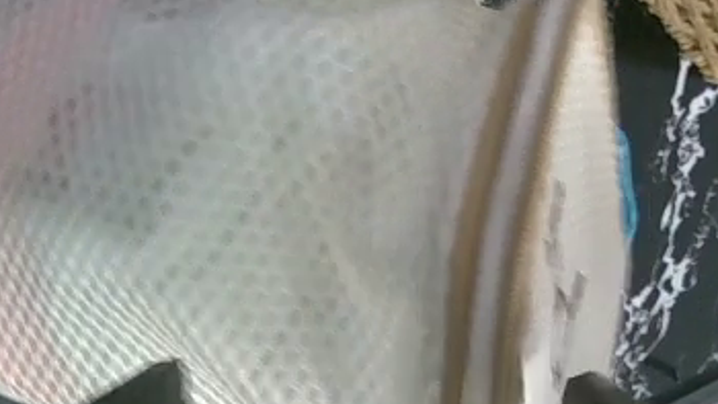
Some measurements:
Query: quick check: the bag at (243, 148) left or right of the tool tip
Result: left
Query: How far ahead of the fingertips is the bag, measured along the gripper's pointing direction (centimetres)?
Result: 3.7
